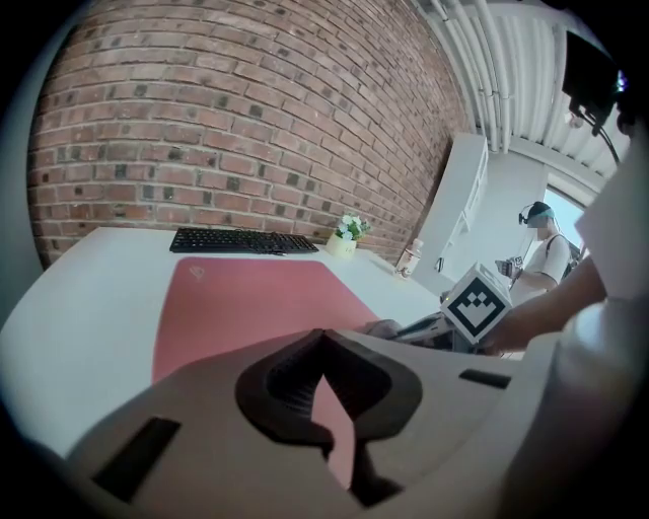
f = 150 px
Using depth, how far is pixel column 394, row 251 from pixel column 392, row 252?
A: 3.0 centimetres
B: 1.6 centimetres
C: 5.6 centimetres
Answer:
A: 3.0 centimetres
What is the Euclidean distance between pixel column 310, row 341 and pixel column 393, row 251?
A: 126.1 centimetres
B: 212.9 centimetres
C: 74.7 centimetres
D: 44.2 centimetres
Answer:
A: 126.1 centimetres
What's the depth to pixel column 392, row 252?
A: 32.7 centimetres
B: 50.4 centimetres
C: 119.7 centimetres
D: 77.6 centimetres
Answer:
C: 119.7 centimetres
Estimate the distance between the camera and pixel column 409, row 294.
A: 29.3 centimetres
B: 154.1 centimetres
C: 88.6 centimetres
D: 50.9 centimetres
Answer:
D: 50.9 centimetres
Can you estimate how far pixel column 307, row 153 is from pixel column 185, row 209?
A: 44.7 centimetres
B: 9.2 centimetres
C: 26.4 centimetres
D: 15.6 centimetres
Answer:
A: 44.7 centimetres
Find the distance between pixel column 185, row 209 and the camera.
A: 8.8 centimetres
B: 36.0 centimetres
C: 4.3 centimetres
D: 17.8 centimetres
Answer:
B: 36.0 centimetres
Does pixel column 394, row 251 lie farther from the camera than pixel column 307, row 153?
A: No
B: Yes
Answer:
B: Yes
